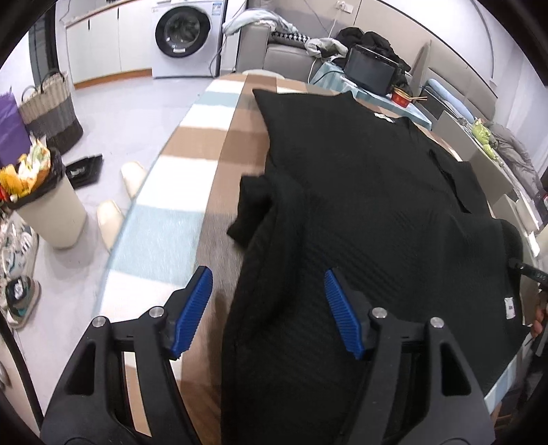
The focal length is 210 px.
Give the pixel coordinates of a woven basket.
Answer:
[50,109]

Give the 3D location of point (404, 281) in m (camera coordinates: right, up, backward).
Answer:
(0.121, -0.055, -0.165)

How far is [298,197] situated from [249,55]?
167.1cm

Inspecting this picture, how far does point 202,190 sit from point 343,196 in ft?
0.461

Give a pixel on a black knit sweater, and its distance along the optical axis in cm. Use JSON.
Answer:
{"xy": [377, 205], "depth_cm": 21.1}

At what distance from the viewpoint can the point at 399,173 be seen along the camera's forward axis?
0.866 ft

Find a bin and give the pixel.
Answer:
[50, 212]

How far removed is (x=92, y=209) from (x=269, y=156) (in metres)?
0.905

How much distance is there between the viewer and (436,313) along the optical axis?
0.146 m

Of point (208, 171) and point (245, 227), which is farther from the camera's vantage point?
point (208, 171)

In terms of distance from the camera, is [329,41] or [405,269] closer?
[405,269]

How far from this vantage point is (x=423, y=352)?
55mm

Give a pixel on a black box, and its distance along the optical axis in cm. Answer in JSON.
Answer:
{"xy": [370, 71], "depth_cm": 81.2}

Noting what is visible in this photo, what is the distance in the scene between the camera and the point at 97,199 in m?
0.703

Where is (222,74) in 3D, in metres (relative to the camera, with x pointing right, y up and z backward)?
(-0.465, 1.372, -1.579)

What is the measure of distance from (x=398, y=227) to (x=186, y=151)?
0.253 m

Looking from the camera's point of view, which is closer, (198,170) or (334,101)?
(198,170)

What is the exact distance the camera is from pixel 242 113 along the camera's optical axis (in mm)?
293

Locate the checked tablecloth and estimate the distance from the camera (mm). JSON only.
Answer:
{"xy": [191, 143], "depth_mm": 234}

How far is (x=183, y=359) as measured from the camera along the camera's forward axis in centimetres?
11.5

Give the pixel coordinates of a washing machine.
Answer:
(186, 33)

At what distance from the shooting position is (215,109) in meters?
0.288

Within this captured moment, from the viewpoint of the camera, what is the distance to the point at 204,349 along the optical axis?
12.2 centimetres
